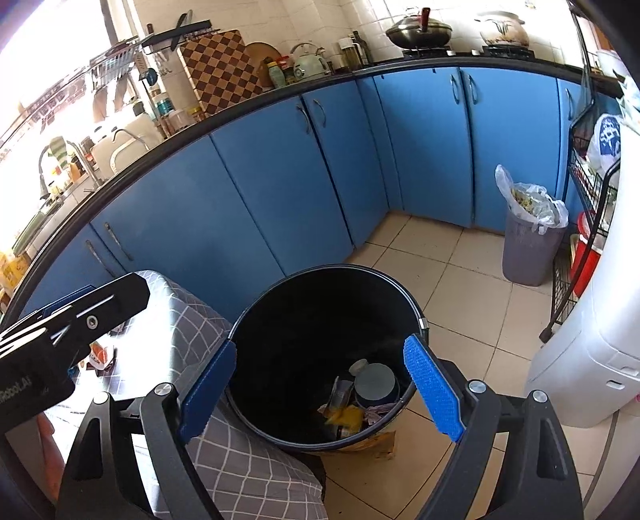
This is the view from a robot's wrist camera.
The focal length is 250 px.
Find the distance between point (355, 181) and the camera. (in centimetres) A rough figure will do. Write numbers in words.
One hundred centimetres
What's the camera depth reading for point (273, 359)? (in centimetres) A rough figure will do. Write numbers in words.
Thirty-five centimetres
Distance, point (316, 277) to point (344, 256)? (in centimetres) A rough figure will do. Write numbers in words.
Seventy-eight centimetres
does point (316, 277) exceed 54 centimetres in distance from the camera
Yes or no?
No
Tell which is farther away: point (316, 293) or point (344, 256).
Point (344, 256)
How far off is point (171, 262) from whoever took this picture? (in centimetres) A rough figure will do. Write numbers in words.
Fifty-five centimetres
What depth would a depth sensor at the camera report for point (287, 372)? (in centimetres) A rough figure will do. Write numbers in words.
Thirty-eight centimetres
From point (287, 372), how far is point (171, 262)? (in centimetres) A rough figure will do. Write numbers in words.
Forty-two centimetres
